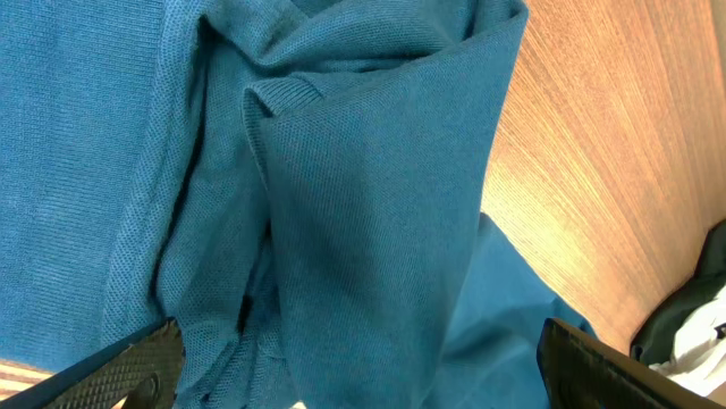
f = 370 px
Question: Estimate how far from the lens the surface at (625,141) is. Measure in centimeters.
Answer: ~36.1 cm

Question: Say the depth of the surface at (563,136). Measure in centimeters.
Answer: ~30.4 cm

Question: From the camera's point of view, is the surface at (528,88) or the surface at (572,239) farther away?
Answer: the surface at (572,239)

